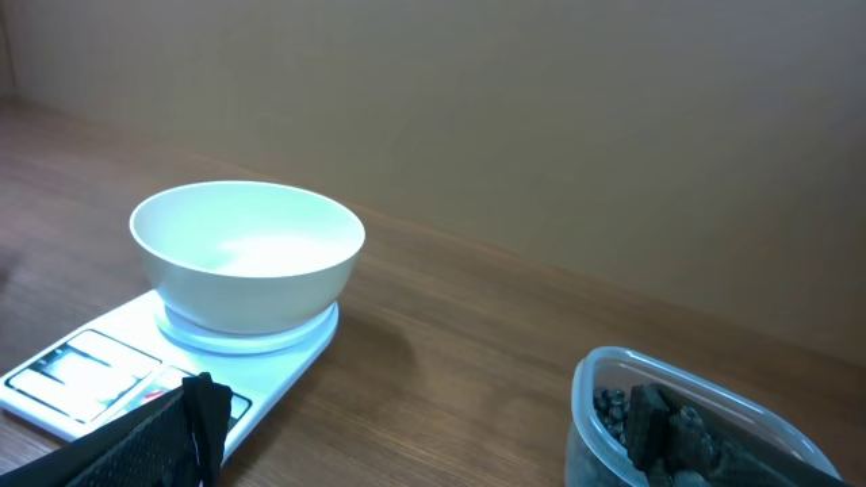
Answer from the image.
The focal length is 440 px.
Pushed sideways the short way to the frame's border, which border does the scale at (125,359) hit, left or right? left
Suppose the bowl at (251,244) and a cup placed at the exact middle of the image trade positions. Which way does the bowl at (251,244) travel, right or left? right
